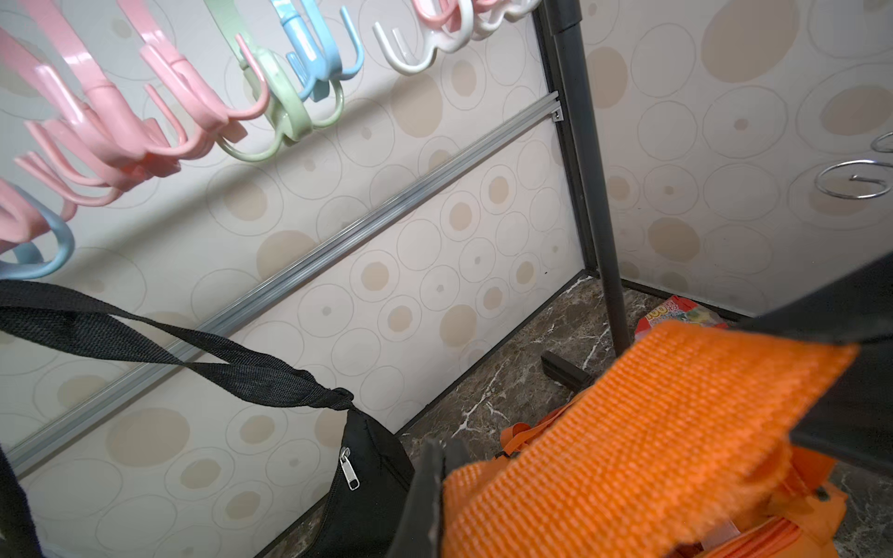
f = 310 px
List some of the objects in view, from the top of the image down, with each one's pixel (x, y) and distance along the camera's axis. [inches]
1. black metal stand: [559, 21]; 10.3 in
2. white plastic hook: [434, 40]; 8.6 in
3. blue plastic hook: [315, 64]; 6.7 in
4. pink plastic hook: [199, 99]; 5.8 in
5. green plastic hook: [290, 121]; 6.4 in
6. pink plastic hook: [202, 142]; 6.1 in
7. red plastic package: [676, 308]; 23.9 in
8. black metal stand: [557, 368]; 25.0 in

